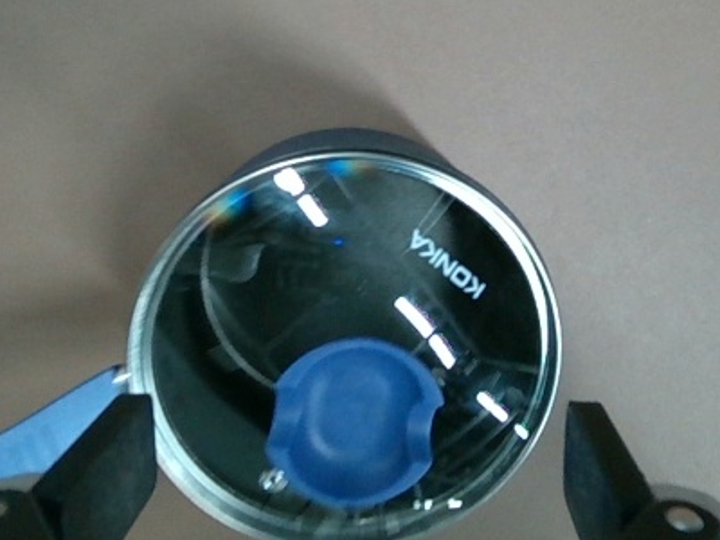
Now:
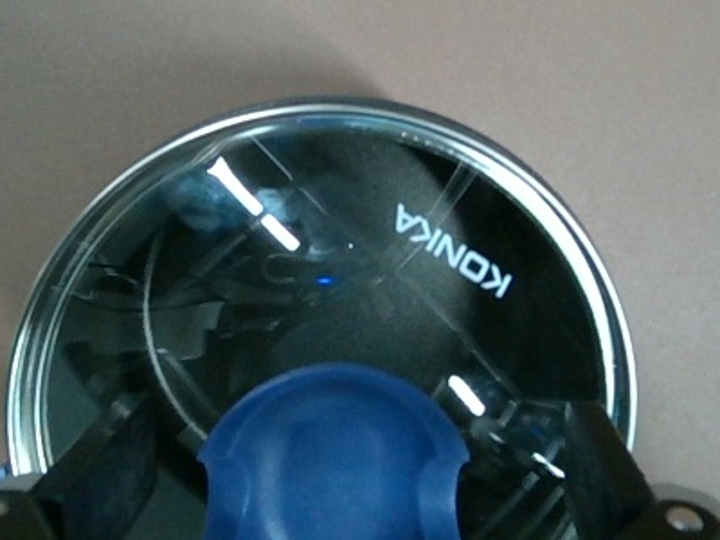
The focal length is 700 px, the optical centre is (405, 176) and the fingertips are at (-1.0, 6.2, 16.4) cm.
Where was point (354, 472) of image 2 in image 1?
[368, 404]
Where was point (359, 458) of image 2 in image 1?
[372, 395]
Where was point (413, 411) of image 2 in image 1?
[413, 373]
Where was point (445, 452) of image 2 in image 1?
[428, 398]
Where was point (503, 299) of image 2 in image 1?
[477, 299]
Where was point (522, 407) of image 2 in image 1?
[481, 364]
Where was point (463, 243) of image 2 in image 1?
[456, 259]
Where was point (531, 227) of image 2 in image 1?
[506, 253]
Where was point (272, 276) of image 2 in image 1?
[309, 247]
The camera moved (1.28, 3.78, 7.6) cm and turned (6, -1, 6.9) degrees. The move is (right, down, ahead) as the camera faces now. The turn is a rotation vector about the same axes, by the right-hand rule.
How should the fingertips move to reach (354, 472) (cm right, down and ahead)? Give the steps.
Match in image 1: (368, 404)
Lens distortion: small
Without the rotation = (368, 404) rotated by (-6, 1, -6.9) degrees = (412, 490)
Disparity in x = 412 - 354 = 58 px
Pixels from centre = 412 - 405 = 7 px
Depth = (focal length * move right - pixels from centre * move ahead) / disparity = (700 * 1.28 - 7 * 7.6) / 58 = (896 - 53.2) / 58 = 842.8 / 58 = 14.5 cm
Right of the camera = (x - centre x) * depth / focal length = (354 - 405) * 14.5 / 700 = -1.1 cm
Down from the camera = (y - centre y) * depth / focal length = (472 - 176) * 14.5 / 700 = 6.1 cm
Offset = (right, down, depth) - fingertips = (-1.1, 6.1, 14.5) - (-1.0, 6.2, 16.4) = (-0.1, -0.1, -1.9) cm
Is that point where the fingertips would close? yes
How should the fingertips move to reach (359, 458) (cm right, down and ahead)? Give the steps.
Match in image 1: (372, 395)
Lens distortion: small
Without the rotation = (372, 395) rotated by (-6, 1, -6.9) degrees = (415, 480)
Disparity in x = 415 - 359 = 56 px
Pixels from centre = 415 - 405 = 10 px
Depth = (focal length * move right - pixels from centre * move ahead) / disparity = (700 * 1.28 - 10 * 7.6) / 56 = (896 - 76) / 56 = 820 / 56 = 14.6 cm
Right of the camera = (x - centre x) * depth / focal length = (359 - 405) * 14.6 / 700 = -1.0 cm
Down from the camera = (y - centre y) * depth / focal length = (458 - 176) * 14.6 / 700 = 5.9 cm
Offset = (right, down, depth) - fingertips = (-1.0, 5.9, 14.6) - (-1.0, 6.2, 16.4) = (0.0, -0.3, -1.8) cm
Is that point where the fingertips would close? yes
